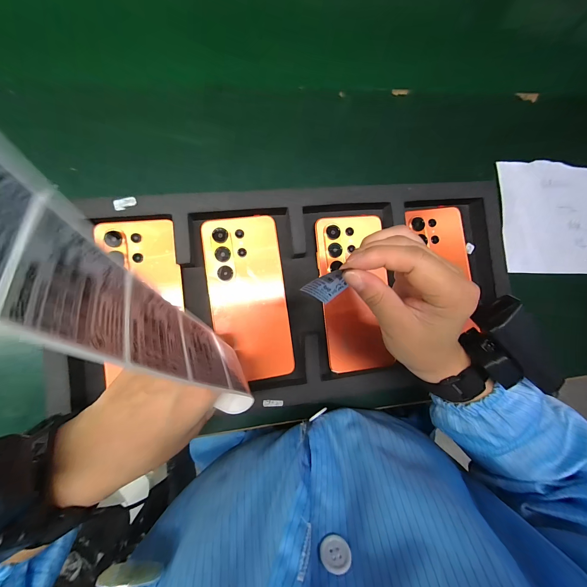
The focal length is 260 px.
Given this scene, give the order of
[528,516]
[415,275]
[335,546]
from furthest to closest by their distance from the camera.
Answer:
[528,516] → [335,546] → [415,275]

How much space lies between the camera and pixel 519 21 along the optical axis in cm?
103.8

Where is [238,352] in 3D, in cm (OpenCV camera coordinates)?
(-5.8, 6.2, 27.1)

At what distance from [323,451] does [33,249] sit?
8.76 inches

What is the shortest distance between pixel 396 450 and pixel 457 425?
0.198 feet

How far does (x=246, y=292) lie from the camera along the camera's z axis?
273mm

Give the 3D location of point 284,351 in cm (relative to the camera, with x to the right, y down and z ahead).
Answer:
(-1.0, 6.1, 27.6)

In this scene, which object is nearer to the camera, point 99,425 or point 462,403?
point 99,425

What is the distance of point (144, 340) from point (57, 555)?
0.578ft

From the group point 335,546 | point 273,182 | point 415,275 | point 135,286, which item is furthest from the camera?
point 273,182

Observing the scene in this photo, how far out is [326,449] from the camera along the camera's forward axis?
0.710 ft

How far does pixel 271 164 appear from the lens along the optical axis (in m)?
0.305

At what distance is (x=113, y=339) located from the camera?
0.082 m

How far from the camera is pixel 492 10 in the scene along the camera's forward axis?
1071mm

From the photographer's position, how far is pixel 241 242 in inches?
10.75

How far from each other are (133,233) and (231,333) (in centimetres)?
14.0

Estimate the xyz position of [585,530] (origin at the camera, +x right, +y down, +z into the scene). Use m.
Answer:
(0.199, 0.162, 0.177)

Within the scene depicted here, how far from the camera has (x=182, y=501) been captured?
227 millimetres

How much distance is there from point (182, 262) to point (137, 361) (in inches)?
7.21

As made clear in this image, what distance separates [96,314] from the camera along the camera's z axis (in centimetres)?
7.9

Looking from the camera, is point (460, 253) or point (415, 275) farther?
point (460, 253)

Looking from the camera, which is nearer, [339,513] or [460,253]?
[339,513]

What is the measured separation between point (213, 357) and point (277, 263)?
150mm
